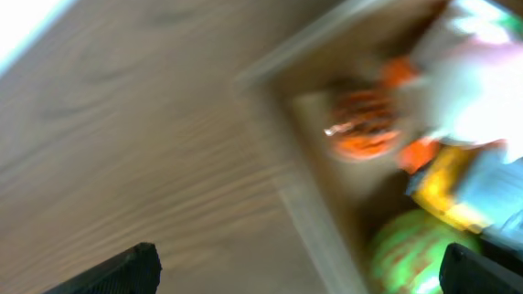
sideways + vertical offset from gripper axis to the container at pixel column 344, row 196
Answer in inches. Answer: Shift 2 inches to the right and 3 inches down.
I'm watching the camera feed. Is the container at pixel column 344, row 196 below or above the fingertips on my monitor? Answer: In the frame, the container at pixel column 344, row 196 is above the fingertips.
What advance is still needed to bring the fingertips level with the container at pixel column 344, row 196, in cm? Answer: 15 centimetres ahead.
